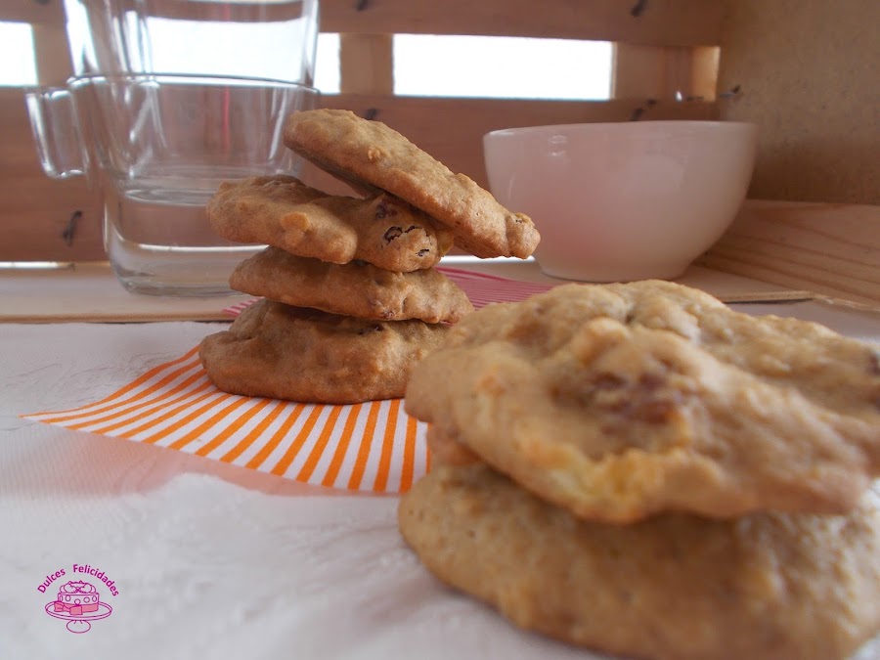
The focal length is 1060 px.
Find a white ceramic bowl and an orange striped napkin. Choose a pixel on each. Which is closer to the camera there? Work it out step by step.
White ceramic bowl: pixel (622, 192), depth: about 44.4 cm
Orange striped napkin: pixel (277, 424), depth: about 28.7 cm
Compare the depths: 28.7 < 44.4
Closer to the camera: orange striped napkin
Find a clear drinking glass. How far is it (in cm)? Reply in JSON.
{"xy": [166, 164], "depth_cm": 41.6}
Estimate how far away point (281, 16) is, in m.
0.421
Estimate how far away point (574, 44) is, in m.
0.542
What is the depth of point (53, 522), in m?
0.233
